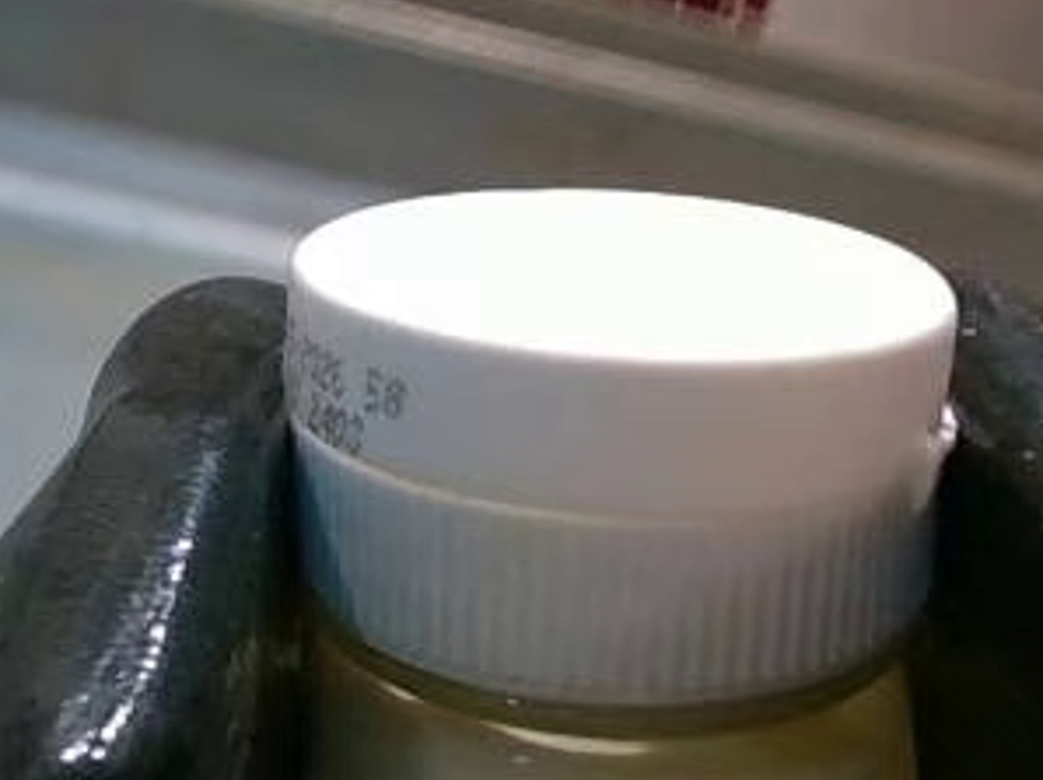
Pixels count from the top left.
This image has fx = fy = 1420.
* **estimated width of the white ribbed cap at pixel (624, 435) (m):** 0.032
